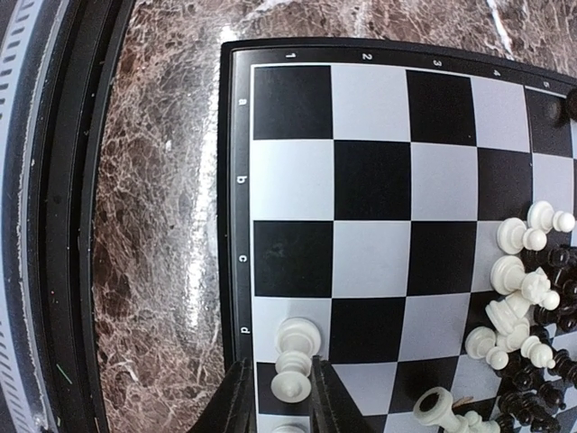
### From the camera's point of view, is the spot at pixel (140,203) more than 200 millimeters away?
No.

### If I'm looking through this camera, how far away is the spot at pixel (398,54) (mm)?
Roughly 111 millimeters.

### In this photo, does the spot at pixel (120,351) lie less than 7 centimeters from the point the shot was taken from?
No.

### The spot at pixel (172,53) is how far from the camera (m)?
Roughly 0.135 meters.

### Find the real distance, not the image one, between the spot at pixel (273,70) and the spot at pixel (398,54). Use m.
Roughly 0.053 meters.

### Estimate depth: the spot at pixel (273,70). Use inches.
Roughly 4.6 inches.

